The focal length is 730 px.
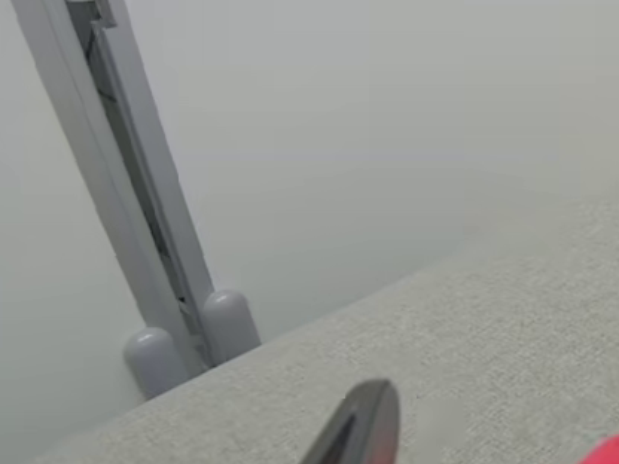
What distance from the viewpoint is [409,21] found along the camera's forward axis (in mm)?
690

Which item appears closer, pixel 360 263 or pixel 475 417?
pixel 475 417

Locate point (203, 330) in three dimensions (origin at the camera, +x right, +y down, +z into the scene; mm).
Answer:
(-88, 87, 687)

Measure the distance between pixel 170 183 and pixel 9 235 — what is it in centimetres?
11.4

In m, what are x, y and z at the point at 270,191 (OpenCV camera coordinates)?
(-0.030, -0.033, 0.681)

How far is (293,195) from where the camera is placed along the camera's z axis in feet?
2.281

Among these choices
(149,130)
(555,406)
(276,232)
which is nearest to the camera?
(555,406)

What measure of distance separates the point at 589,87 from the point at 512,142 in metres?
0.115

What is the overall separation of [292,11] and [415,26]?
0.121 metres

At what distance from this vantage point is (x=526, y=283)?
16.54 inches

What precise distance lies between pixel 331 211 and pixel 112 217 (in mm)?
188

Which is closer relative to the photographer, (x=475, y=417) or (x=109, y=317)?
(x=475, y=417)

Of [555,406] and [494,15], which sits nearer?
[555,406]

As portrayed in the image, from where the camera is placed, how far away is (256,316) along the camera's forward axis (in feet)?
2.360

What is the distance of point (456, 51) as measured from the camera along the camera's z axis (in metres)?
0.727

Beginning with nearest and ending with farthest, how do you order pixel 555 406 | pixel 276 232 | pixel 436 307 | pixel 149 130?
pixel 555 406
pixel 436 307
pixel 149 130
pixel 276 232

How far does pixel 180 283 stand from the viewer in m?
0.670

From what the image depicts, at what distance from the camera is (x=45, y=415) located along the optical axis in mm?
637

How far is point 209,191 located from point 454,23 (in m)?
0.276

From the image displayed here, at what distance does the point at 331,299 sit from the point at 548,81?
33.8 cm

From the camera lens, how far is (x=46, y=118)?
1.887 ft

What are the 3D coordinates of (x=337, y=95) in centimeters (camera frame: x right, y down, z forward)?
(2.6, -11.7, 68.1)

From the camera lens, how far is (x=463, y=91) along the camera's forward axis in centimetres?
75.0
